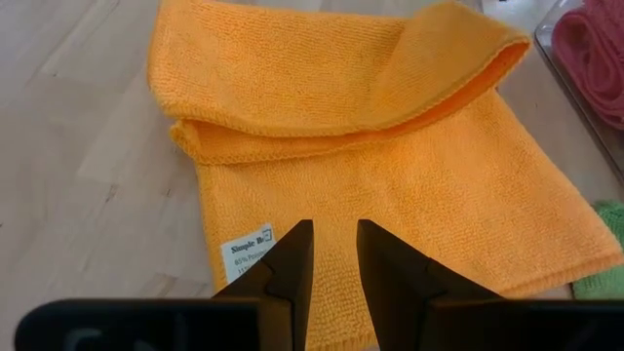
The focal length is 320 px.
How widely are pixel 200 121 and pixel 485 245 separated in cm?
14.9

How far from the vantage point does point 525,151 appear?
17.9 cm

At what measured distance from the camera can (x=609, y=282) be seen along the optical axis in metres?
0.156

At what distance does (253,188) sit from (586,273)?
0.165 meters

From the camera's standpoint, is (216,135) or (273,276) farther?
(216,135)

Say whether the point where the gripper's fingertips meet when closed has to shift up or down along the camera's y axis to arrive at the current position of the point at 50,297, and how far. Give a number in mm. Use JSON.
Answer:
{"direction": "down", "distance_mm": 28}

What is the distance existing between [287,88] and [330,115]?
0.029 meters

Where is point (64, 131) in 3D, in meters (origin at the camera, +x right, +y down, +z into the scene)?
(-0.121, -0.023, 0.154)

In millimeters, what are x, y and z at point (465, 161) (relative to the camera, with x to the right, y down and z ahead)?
(86, -9, 174)

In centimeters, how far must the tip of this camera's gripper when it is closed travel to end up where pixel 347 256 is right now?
3.7

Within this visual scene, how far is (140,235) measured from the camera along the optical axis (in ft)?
0.451

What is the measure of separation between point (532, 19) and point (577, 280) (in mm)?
239

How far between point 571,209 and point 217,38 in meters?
0.206

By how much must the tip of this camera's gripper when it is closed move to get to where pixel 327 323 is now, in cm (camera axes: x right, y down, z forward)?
(-0.4, 4.0, 1.8)

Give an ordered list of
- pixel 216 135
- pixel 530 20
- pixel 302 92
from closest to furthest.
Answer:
pixel 216 135 < pixel 302 92 < pixel 530 20

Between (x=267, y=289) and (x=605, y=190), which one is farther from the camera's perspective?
(x=605, y=190)

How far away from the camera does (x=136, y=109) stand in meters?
0.167

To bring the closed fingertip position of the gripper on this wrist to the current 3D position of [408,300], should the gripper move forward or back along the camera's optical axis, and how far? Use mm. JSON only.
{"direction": "back", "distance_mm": 42}

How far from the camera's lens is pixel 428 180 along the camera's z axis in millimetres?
165

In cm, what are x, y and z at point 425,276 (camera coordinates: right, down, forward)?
(2.4, 2.1, 6.7)

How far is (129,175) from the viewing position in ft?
0.490

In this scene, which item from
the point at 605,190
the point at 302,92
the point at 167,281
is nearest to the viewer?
the point at 167,281

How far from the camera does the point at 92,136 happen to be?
0.509 feet

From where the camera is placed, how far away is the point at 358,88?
0.182 metres

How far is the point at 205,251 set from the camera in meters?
0.139

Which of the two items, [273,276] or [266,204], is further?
[266,204]

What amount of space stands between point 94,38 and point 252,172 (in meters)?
0.131
